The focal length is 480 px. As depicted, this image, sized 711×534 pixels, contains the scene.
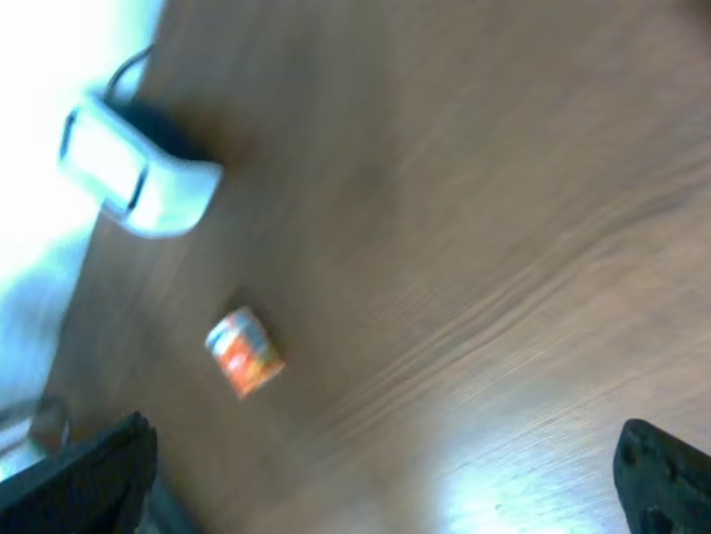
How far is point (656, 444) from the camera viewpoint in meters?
0.079

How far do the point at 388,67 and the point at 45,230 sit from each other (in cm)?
50.1

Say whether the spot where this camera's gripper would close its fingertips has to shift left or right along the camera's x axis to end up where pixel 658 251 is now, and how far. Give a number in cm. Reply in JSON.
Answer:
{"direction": "right", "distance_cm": 17.0}

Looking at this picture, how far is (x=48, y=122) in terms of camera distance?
1.606ft

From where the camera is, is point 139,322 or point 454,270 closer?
point 454,270

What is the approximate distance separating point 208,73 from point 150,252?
0.241 m

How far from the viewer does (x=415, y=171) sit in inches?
13.65

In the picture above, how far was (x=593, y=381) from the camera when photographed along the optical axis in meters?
0.311

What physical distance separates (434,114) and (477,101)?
0.105 feet

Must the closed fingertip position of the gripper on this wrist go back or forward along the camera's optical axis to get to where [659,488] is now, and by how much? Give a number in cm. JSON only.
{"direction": "back", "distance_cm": 1.8}

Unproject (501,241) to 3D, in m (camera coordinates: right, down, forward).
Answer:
(0.100, -0.018, 0.322)

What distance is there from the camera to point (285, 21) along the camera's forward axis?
37.9 centimetres

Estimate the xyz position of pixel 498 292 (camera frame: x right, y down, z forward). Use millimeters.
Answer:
(101, 18, 334)

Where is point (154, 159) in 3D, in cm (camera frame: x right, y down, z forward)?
(-17.2, -9.3, 42.3)

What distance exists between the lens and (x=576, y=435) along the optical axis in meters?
0.328

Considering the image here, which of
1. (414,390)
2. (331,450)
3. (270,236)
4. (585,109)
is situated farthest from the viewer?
(331,450)

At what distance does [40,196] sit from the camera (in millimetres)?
564

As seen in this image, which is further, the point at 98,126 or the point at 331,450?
the point at 331,450

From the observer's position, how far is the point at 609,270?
28.6 cm

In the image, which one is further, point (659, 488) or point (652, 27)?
point (652, 27)

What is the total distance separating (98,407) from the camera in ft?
2.677

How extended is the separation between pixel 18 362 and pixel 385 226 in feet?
2.489

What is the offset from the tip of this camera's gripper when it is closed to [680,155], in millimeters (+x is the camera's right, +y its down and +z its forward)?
(170, -95, 153)

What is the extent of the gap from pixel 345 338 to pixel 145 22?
0.353 m

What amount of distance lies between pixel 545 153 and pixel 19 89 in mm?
454

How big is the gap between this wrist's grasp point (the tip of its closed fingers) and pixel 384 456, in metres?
0.381

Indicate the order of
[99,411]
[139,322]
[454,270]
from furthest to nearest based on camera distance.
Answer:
[99,411], [139,322], [454,270]
